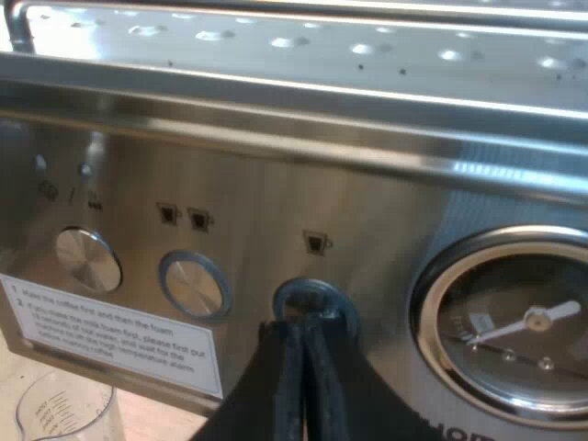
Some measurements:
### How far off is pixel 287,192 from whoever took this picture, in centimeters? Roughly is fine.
11

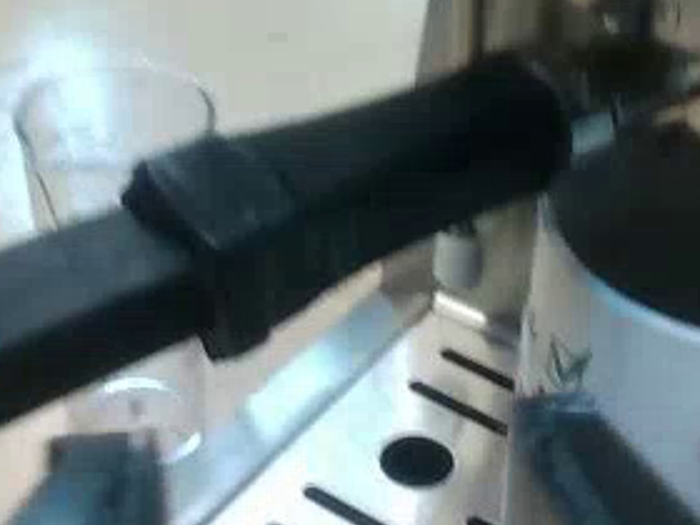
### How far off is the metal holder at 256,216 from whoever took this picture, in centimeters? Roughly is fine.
22

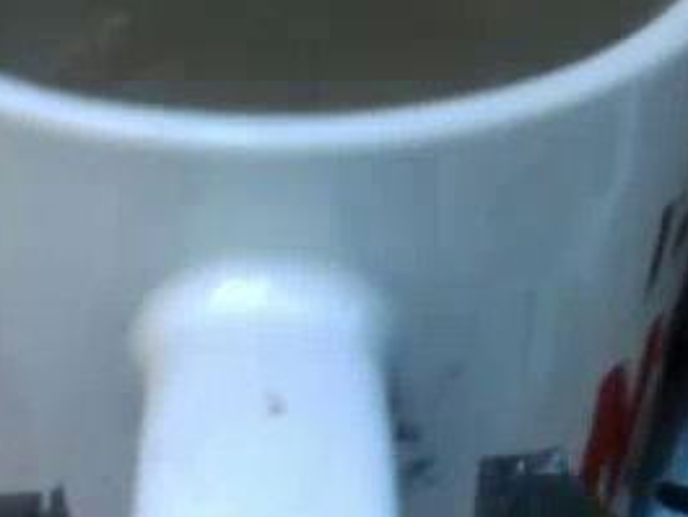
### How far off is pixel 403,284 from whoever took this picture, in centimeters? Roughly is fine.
12

